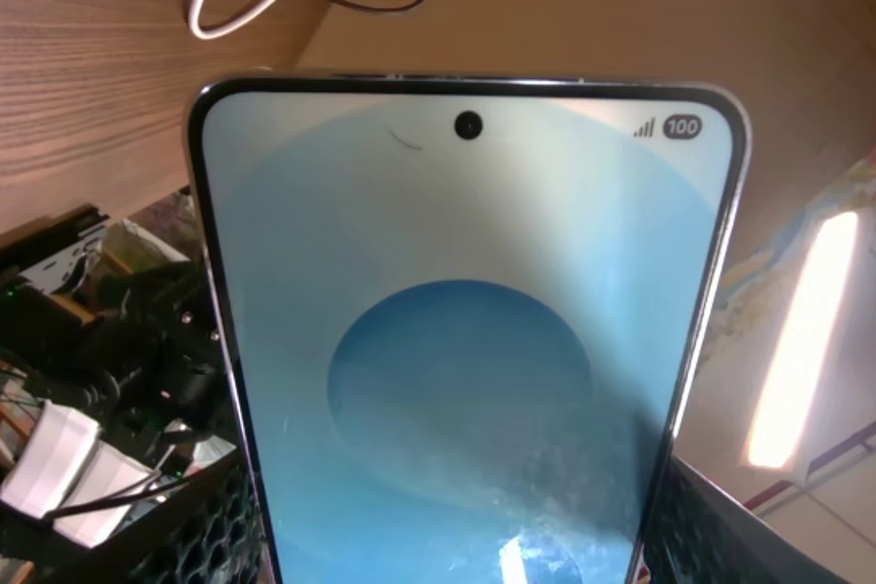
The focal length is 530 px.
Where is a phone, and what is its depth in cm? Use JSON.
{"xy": [466, 226], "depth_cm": 7.2}
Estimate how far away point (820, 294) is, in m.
1.937
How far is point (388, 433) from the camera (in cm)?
8.5
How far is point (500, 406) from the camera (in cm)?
8.3
